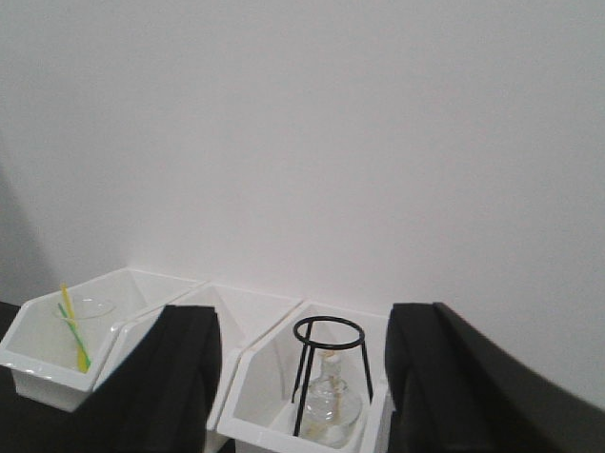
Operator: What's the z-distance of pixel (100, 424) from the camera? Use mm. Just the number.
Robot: 71
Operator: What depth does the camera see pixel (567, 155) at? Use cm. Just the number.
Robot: 53.4
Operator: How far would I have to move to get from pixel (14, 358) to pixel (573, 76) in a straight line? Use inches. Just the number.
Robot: 28.6
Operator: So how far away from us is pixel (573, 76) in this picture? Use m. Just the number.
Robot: 0.520
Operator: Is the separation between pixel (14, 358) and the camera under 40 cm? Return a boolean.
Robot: false
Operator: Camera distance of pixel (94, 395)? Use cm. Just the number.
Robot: 8.2
